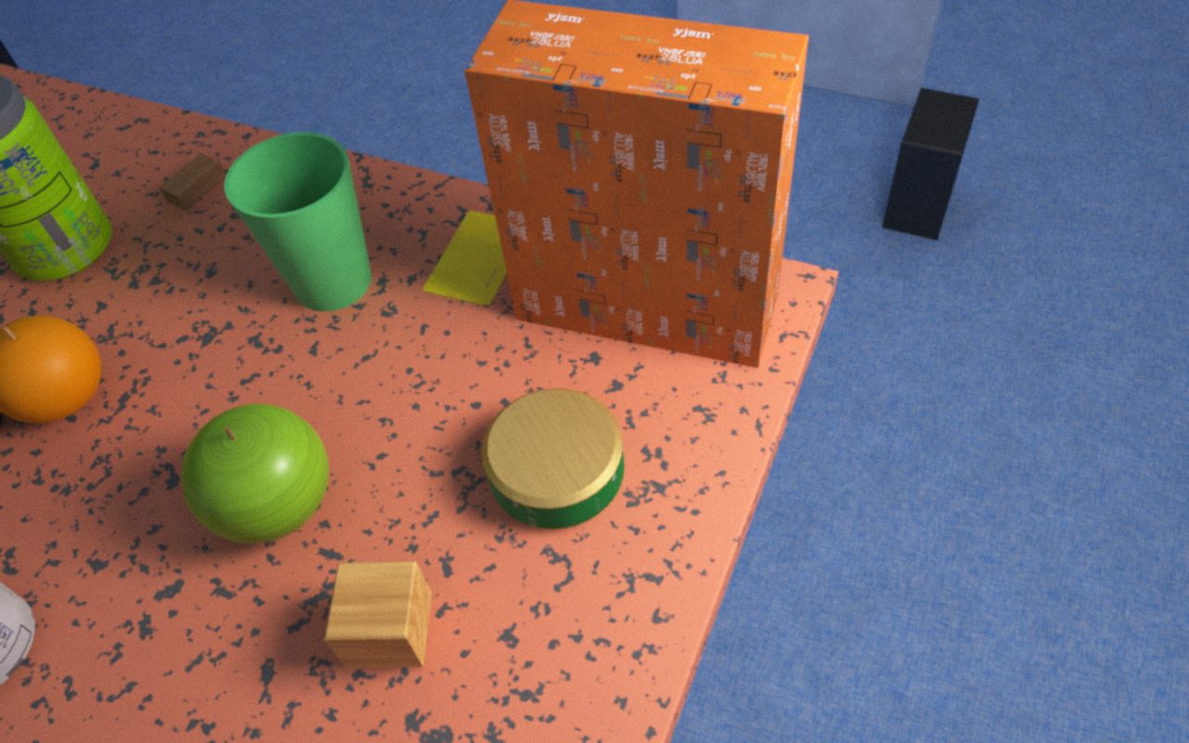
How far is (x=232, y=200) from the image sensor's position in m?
0.629

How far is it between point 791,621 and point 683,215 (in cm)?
110.1

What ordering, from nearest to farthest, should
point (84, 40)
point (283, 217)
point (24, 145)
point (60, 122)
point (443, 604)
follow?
point (443, 604) → point (283, 217) → point (24, 145) → point (60, 122) → point (84, 40)

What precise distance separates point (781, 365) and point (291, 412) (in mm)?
314

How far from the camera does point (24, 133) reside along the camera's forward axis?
2.183ft

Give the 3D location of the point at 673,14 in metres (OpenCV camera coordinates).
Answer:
(0.202, -0.910, 2.496)

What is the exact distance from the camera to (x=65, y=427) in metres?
0.663

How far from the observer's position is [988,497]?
162.1cm

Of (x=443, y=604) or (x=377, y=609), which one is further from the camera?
(x=443, y=604)

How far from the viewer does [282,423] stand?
56.7 centimetres

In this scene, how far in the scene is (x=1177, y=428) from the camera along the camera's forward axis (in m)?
1.673

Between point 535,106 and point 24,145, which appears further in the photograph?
point 24,145

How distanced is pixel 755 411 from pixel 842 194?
154.8cm

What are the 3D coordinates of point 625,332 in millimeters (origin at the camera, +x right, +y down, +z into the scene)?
(21, -27, 663)

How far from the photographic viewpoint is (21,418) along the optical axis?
0.635 metres

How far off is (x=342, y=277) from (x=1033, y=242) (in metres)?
1.653

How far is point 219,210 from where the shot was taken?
30.81 inches
